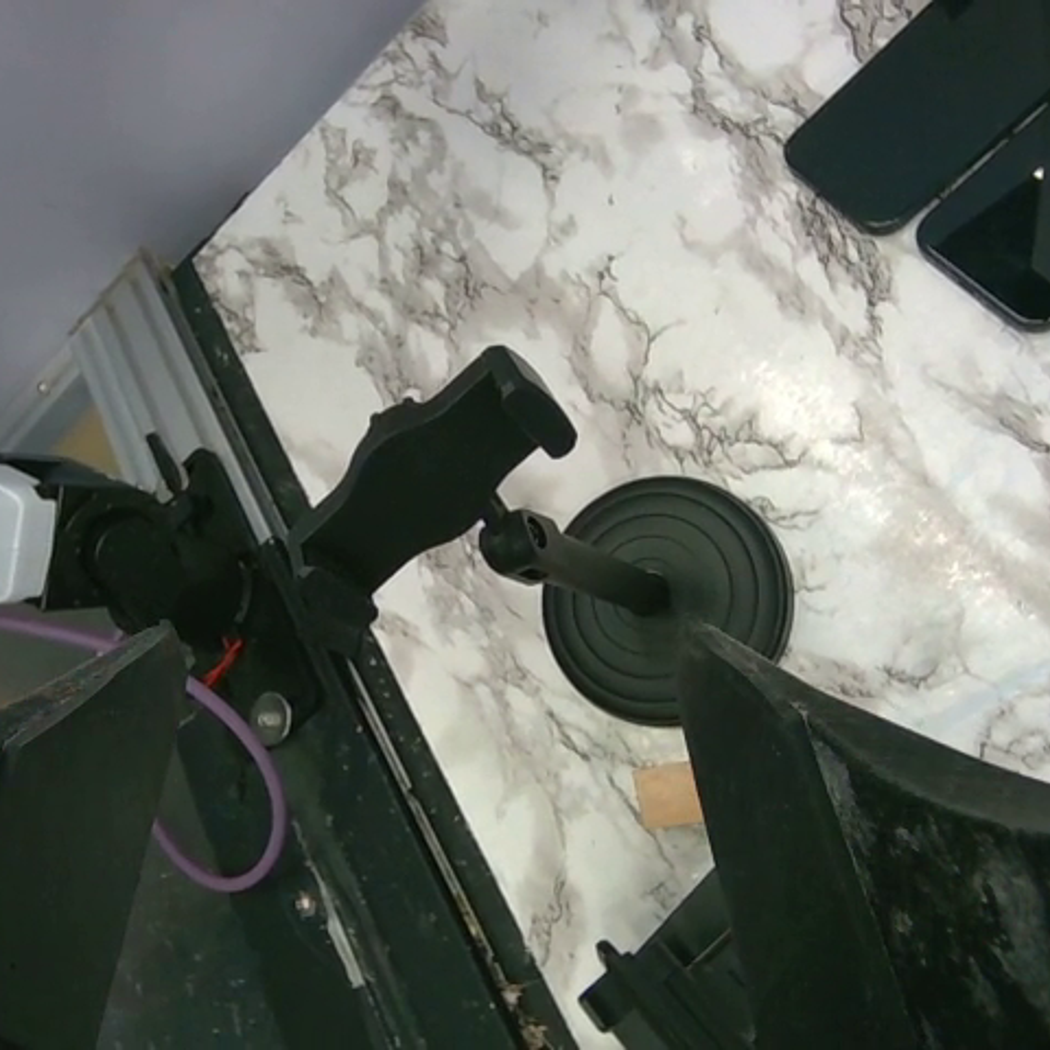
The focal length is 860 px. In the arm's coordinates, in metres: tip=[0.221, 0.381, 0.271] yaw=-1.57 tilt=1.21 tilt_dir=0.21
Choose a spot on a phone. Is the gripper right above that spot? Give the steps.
Phone: pixel (970, 66)
Spot straight below the gripper: (751, 718)
Offset right in the image ≈ 0.123 m
Offset up in the image ≈ 0.265 m
Image right, in the arm's axes = (cos(yaw), sin(yaw)) = (cos(-1.57), sin(-1.57)) = (0.001, -1.000)
Image up, in the arm's axes = (-sin(yaw), cos(yaw)) = (1.000, 0.001)
Move = offset right × image right + offset up × image up = 0.123 × (0.001, -1.000) + 0.265 × (1.000, 0.001) = (0.265, -0.123) m
Goal = tip + move = (0.221, 0.381) + (0.265, -0.123) = (0.486, 0.258) m
Length of the move = √(0.265² + (-0.123)²) = 0.292 m
Lined up (within 0.02 m)? 0.292 ≥ 0.02, so no
